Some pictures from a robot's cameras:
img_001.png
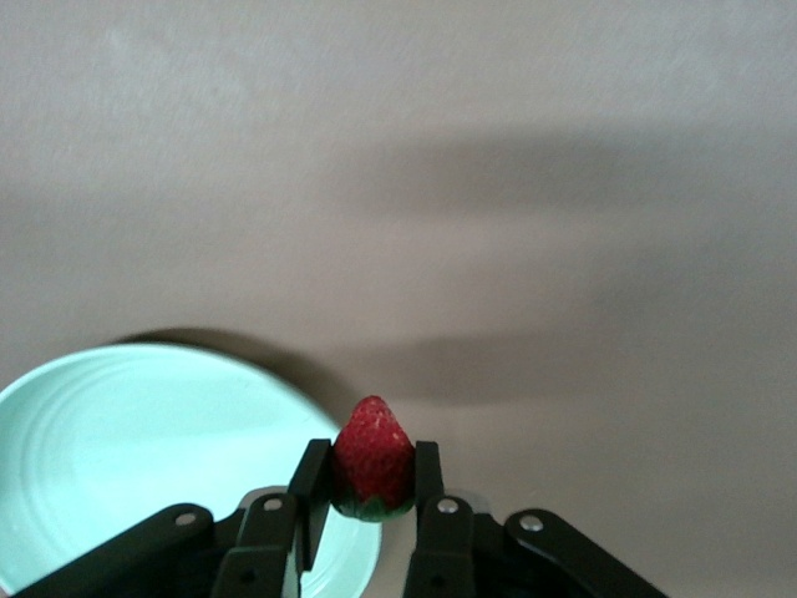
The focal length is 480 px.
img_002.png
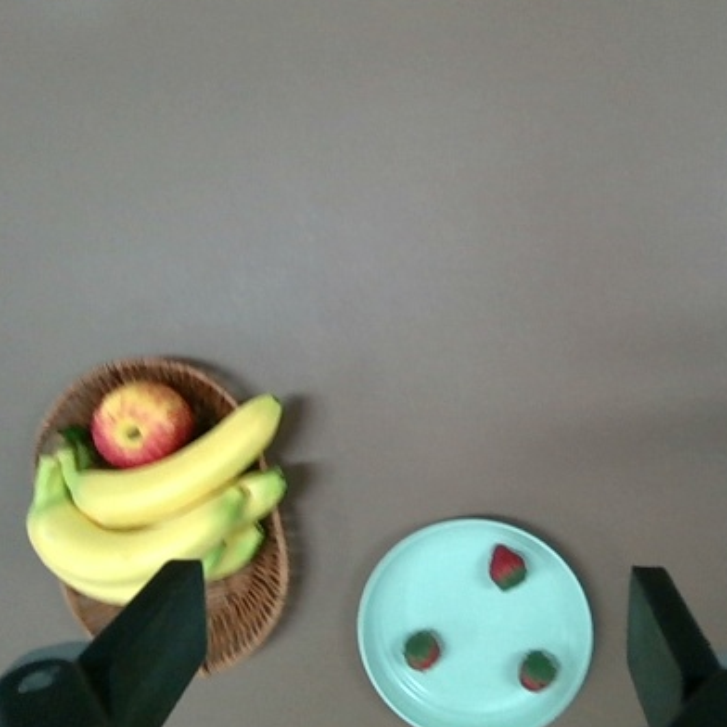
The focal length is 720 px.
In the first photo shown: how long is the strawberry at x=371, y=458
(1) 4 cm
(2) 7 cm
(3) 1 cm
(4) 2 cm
1
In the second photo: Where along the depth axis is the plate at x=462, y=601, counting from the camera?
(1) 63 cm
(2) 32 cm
1
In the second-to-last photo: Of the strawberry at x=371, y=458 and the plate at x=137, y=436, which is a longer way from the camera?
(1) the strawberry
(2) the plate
2
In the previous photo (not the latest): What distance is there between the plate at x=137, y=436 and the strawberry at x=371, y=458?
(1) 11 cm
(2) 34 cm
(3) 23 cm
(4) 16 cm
4
